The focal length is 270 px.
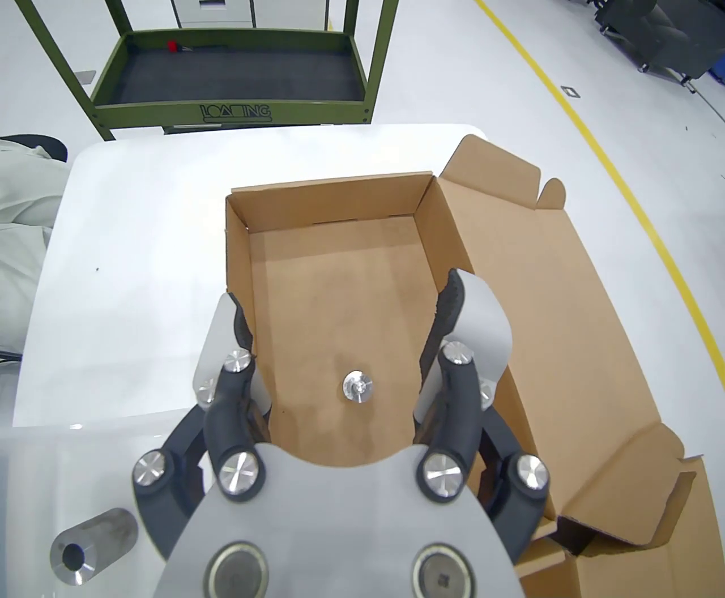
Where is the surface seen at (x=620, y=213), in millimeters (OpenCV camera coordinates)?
(1339, -375, 1265)

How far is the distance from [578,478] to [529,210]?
0.320 m

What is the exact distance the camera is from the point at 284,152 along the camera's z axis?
36.9cm

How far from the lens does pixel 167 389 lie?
25.0cm

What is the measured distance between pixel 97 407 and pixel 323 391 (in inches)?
8.29

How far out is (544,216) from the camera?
381mm

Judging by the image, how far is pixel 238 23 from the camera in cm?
122.0

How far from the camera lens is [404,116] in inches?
51.94

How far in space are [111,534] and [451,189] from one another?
1.378 ft

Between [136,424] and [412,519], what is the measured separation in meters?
0.290

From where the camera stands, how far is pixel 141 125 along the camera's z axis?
23.39 inches

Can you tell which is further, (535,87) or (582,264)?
(535,87)

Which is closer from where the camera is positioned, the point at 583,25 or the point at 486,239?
the point at 486,239

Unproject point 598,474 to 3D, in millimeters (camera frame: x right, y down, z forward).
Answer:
(216, 164, 216)

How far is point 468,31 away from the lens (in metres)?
1.791

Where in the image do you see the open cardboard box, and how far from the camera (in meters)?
(334,198), 0.289 meters

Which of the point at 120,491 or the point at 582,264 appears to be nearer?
the point at 120,491

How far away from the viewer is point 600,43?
7.167 ft
